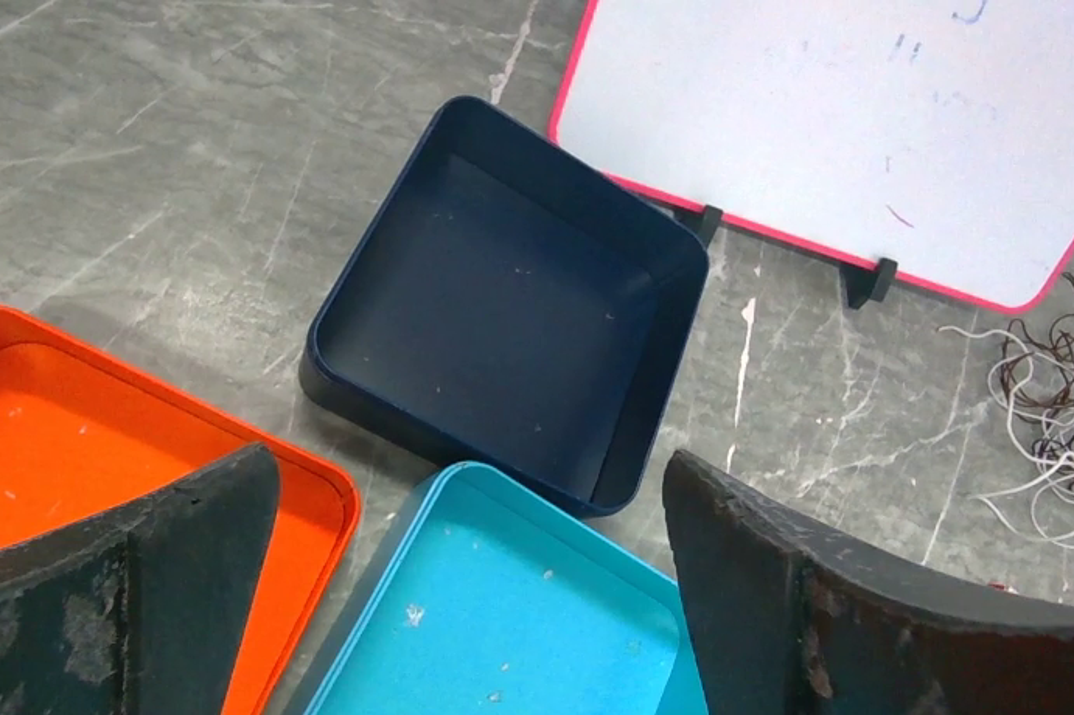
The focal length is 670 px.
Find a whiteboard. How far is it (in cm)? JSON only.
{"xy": [911, 131], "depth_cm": 45.0}
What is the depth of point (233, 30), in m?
0.40
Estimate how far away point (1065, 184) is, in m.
0.48
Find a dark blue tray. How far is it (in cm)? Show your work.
Location: (499, 330)
Opposite edges: (365, 234), (669, 392)
Apparent size = sqrt((669 - 365)**2 + (392 - 234)**2) = 343 px
Actual size ~ 19.9 cm
Depth = focal length * actual size / apparent size = 670 * 19.9 / 343 = 38.9 cm
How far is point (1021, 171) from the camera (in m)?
0.47
